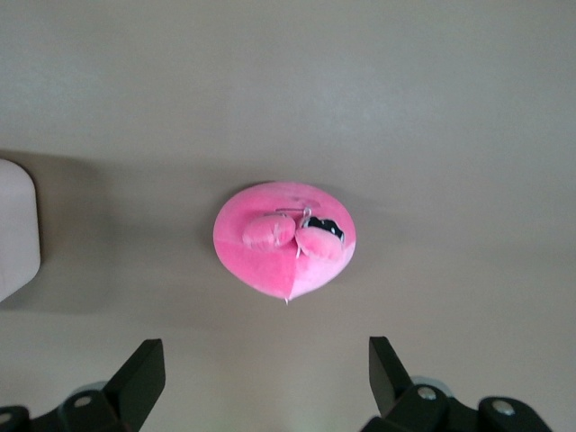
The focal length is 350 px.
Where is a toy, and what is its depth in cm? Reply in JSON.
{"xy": [284, 236], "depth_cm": 35.7}
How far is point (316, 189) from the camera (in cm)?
50.8
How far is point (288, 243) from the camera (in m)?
0.374
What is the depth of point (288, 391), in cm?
61.6
